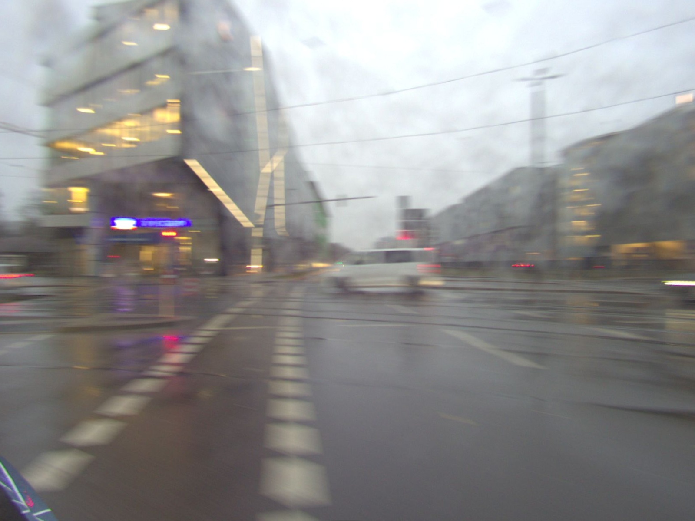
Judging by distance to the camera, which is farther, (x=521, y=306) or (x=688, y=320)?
(x=521, y=306)

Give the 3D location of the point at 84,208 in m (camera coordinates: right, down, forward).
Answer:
(-27.02, -5.18, 44.70)

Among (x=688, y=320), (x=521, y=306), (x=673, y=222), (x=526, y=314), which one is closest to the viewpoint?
(x=688, y=320)

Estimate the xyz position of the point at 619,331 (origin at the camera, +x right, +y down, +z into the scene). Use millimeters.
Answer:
(5222, 1314, 8294)

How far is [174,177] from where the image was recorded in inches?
1416

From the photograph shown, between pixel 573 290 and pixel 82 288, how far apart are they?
25837 millimetres

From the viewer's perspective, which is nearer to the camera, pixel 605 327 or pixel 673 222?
pixel 605 327

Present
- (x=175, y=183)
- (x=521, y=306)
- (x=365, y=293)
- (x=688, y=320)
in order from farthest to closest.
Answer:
(x=175, y=183), (x=365, y=293), (x=521, y=306), (x=688, y=320)

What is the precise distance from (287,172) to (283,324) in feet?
218

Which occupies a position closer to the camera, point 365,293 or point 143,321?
point 143,321

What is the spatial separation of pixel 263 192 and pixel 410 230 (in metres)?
25.4

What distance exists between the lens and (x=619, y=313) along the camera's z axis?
11323mm

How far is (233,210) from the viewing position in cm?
3914

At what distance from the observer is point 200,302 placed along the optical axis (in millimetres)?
16511

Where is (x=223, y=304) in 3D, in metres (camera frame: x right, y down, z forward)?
(-4.20, 1.45, 14.70)

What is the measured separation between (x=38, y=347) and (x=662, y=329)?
11.8 m

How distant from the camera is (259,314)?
12.0m

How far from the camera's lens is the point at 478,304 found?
1432 centimetres

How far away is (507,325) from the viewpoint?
9044 mm

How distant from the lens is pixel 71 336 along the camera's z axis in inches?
335

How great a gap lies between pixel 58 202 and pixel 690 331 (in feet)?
154

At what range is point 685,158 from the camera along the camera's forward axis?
203 ft

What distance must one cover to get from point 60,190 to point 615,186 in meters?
84.3
